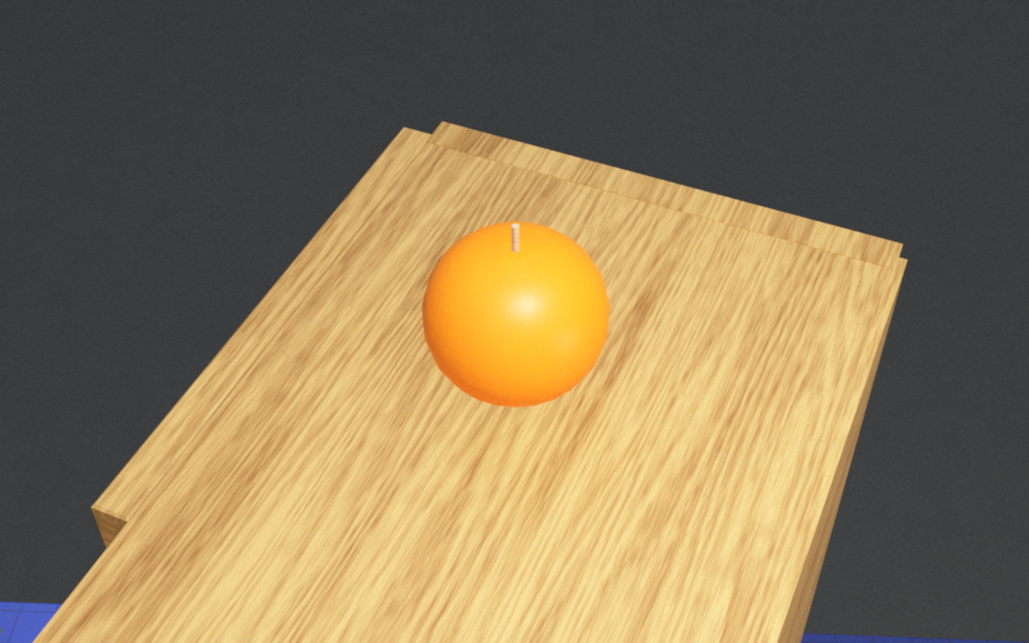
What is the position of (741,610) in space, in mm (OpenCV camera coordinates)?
(69, 87, 402)

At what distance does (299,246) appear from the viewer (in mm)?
2302

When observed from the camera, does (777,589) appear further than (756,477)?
No

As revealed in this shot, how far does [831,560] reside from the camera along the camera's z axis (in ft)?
6.033

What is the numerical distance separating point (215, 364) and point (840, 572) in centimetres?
149.6

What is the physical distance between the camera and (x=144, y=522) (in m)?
0.425

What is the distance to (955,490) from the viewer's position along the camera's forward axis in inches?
75.75

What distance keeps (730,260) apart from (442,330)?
0.450 ft

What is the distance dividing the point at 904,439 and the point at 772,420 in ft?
5.320

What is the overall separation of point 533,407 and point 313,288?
0.333 ft

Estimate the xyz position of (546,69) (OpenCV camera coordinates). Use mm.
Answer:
(64, -507, 2677)

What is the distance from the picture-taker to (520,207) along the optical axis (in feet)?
1.755

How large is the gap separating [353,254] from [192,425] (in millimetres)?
99

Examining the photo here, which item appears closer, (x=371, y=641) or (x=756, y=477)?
(x=371, y=641)

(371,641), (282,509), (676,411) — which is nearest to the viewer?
(371,641)

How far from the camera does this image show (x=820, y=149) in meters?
2.491

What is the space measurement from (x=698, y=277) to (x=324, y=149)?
6.749 feet

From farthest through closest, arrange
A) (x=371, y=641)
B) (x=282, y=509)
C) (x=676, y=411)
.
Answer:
1. (x=676, y=411)
2. (x=282, y=509)
3. (x=371, y=641)

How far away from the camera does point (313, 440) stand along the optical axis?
0.450 meters

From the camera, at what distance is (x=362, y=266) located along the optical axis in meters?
0.511

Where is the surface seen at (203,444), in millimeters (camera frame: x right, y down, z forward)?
(-105, 42, 448)

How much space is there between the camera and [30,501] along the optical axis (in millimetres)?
1915
